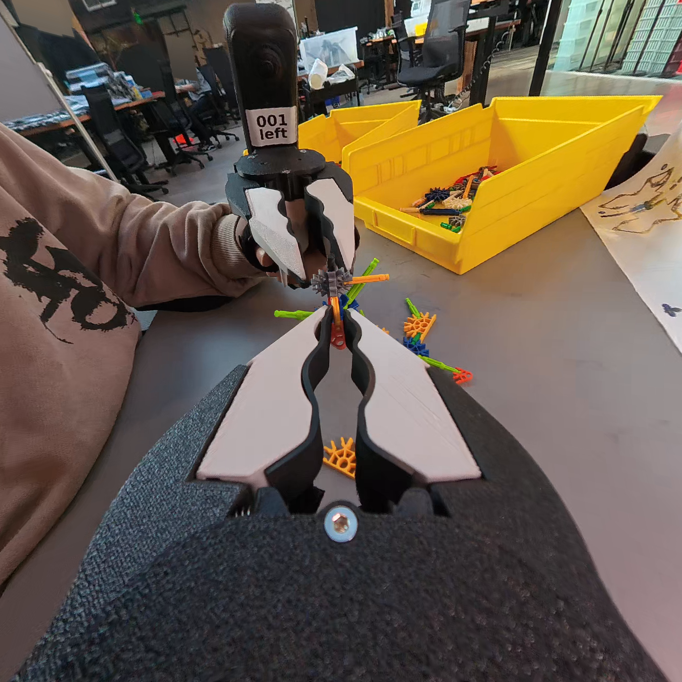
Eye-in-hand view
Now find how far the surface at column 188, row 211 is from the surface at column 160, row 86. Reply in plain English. My estimate is 16.5 feet.
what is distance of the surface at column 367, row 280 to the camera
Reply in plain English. Close to 0.5 feet.
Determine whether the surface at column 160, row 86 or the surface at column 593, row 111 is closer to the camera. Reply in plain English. It's the surface at column 593, row 111.
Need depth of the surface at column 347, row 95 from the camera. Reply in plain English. Roughly 8.3 feet from the viewpoint.
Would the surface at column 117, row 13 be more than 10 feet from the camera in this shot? Yes
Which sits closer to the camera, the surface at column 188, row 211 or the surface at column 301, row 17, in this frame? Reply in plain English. The surface at column 188, row 211 is the nearer one.
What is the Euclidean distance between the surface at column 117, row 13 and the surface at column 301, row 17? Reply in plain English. I'd say 9.8 feet.
